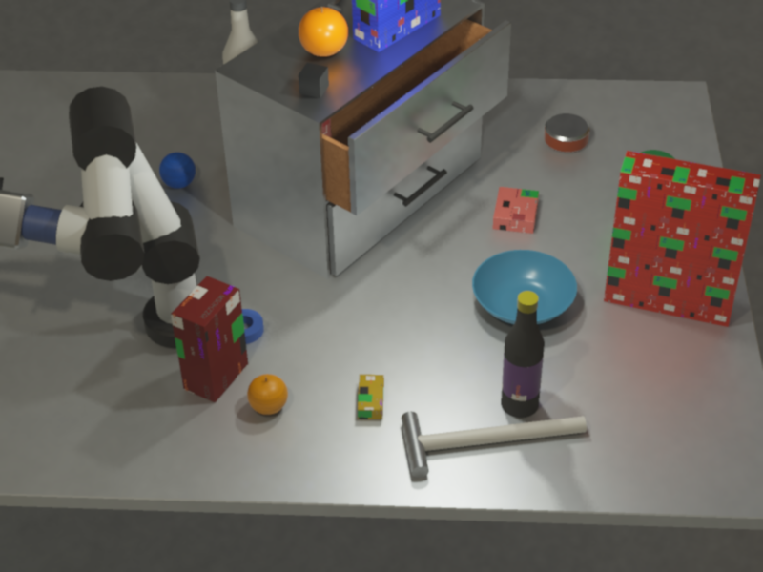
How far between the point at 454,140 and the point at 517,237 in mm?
213

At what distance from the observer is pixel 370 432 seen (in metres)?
2.167

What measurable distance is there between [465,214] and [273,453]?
63.5cm

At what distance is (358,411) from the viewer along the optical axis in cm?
217.3

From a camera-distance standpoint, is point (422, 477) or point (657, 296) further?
point (657, 296)

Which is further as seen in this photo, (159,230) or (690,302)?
(690,302)

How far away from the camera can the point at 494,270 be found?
94.04 inches

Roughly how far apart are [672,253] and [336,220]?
0.551 meters

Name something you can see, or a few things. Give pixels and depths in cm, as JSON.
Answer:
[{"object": "box", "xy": [370, 397], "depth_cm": 218.8}, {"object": "bowl", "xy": [520, 275], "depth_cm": 239.9}]

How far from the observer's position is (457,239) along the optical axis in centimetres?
248.6

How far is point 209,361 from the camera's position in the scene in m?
2.150

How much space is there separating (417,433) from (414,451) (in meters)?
0.036

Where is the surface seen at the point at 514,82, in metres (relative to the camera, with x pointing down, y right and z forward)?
(-0.410, 0.268, 2.827)

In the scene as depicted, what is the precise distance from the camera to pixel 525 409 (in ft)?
7.121

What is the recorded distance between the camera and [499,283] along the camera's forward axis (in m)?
2.388

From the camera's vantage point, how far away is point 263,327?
91.89 inches

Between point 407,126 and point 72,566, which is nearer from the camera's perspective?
point 407,126

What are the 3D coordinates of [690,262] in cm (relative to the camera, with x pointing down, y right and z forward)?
(-3.7, 49.6, 225.0)
